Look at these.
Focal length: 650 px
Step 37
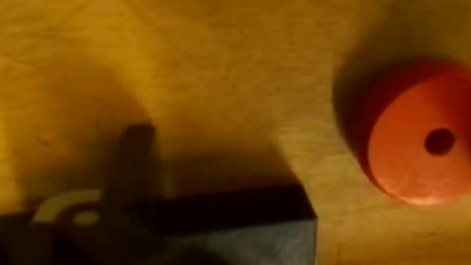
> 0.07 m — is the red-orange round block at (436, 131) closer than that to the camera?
no
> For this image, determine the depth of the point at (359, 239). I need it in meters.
0.180 m.
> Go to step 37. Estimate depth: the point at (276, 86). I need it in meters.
Close to 0.155 m.
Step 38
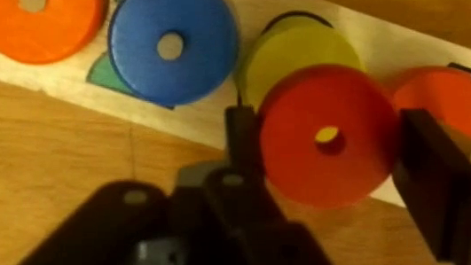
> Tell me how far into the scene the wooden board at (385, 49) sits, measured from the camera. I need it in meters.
About 0.206 m.
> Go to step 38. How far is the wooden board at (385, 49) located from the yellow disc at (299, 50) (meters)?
0.035 m
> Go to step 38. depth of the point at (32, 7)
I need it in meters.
Close to 0.183 m.
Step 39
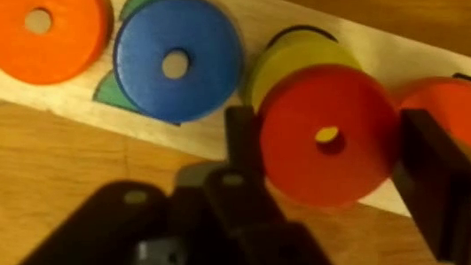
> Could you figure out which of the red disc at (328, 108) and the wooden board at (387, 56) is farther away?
The wooden board is the more distant one.
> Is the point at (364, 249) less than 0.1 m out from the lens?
no
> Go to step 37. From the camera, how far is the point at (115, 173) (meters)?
Around 0.133 m.
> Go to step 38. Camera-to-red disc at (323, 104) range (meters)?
About 0.159 m from the camera.
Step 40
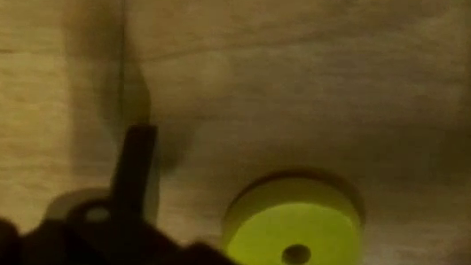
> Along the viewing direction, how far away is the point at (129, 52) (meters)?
0.150 m.
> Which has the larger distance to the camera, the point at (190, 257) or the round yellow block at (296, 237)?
The round yellow block at (296, 237).
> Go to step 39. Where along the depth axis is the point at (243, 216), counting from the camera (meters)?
Roughly 0.114 m from the viewpoint.
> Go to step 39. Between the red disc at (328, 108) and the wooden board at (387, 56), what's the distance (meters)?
Best guess: 0.058 m.
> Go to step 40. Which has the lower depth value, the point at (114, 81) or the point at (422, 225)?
The nearer one is the point at (114, 81).
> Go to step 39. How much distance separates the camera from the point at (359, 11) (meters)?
Maybe 0.209 m.
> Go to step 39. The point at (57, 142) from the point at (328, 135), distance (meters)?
I get 0.094 m.
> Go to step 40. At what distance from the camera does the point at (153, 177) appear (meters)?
It's roughly 0.145 m from the lens.
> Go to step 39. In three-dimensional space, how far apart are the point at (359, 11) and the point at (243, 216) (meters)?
Looks like 0.115 m.
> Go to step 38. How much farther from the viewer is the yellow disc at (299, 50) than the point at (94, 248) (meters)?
Around 0.082 m deeper.
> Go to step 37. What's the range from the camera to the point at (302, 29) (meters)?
I'd say 0.149 m.
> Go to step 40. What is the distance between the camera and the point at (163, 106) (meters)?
Depth: 0.159 m.
